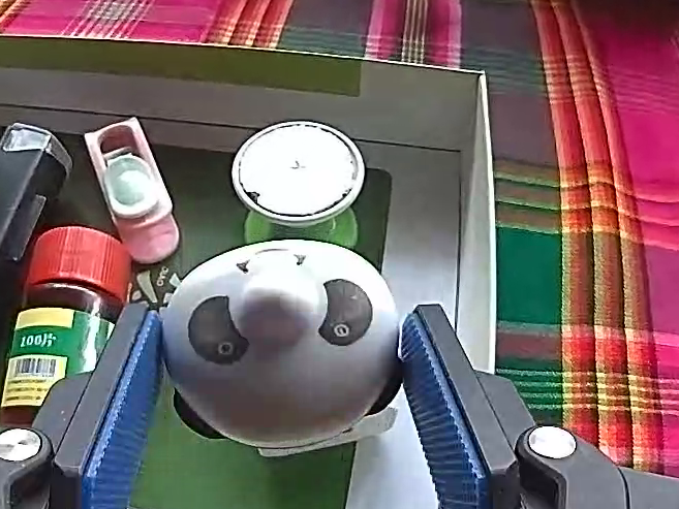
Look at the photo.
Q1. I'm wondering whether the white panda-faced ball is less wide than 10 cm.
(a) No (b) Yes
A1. b

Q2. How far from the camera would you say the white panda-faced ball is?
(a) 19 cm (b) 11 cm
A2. b

